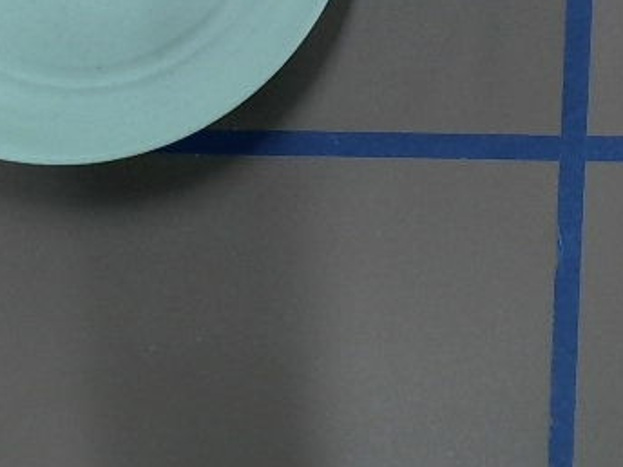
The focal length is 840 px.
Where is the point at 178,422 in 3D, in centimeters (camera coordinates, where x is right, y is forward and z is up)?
(-5.5, 35.0, -7.9)

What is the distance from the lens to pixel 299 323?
0.344m

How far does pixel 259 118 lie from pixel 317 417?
12.5 cm

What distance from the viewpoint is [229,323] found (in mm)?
345

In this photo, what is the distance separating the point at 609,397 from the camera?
339mm

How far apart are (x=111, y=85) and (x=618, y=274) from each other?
21.6 centimetres

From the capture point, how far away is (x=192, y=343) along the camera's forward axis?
13.66 inches

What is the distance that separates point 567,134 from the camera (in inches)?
12.99

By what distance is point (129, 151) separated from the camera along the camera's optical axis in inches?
12.32

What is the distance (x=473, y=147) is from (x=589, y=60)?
0.056 meters

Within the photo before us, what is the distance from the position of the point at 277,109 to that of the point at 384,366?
113 millimetres

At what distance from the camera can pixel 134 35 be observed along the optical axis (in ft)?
1.089

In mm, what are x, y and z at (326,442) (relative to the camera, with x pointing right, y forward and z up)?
(6, 347, -86)

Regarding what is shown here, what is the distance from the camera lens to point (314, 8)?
30.3 cm

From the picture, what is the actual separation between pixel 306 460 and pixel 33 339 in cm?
12.5

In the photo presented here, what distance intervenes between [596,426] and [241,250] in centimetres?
16.0

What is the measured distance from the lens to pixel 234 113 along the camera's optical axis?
0.337 metres

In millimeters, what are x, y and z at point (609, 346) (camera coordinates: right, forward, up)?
(120, 337, -45)
